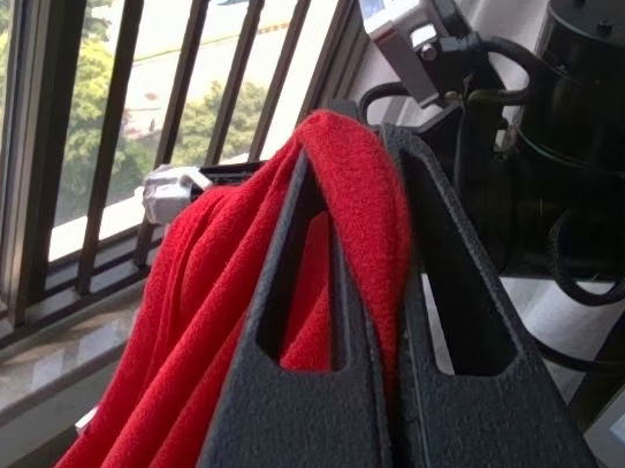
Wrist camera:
For this image, determine the depth of the spot at (1,454). Report lengths in mm. Roughly is fine. Number only. 1222
Which is at a greater distance from the camera, the spot at (493,9) or the spot at (48,247)? spot at (48,247)
Check whether the distance from the camera to the spot at (17,285) exceeds 2000 millimeters. (Y/N) N
If I'm looking through this camera, how far away is the spot at (27,289)? Report lengths in mm. Roughly is fine. Number only. 1145
the depth at the spot at (18,334)? Report lengths in mm. Roughly is fine. Number only. 1194
